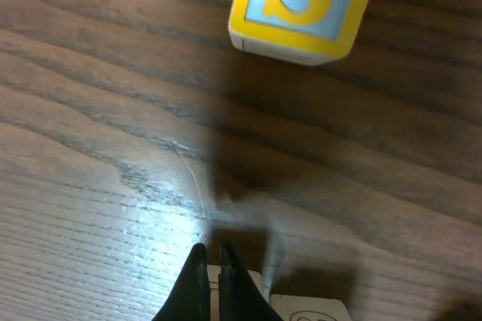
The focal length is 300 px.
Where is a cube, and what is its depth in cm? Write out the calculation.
Pixel: (299, 30)
Endpoints: (229, 31), (357, 31)
Size in the image = 357 - 229 = 128 px
Real size ~ 3.0 cm
Distance = focal length * real size / size in the image = 300 * 3.0 / 128 = 7.0 cm
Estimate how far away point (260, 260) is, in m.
0.119
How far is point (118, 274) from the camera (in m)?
0.130
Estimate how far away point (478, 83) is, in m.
0.094
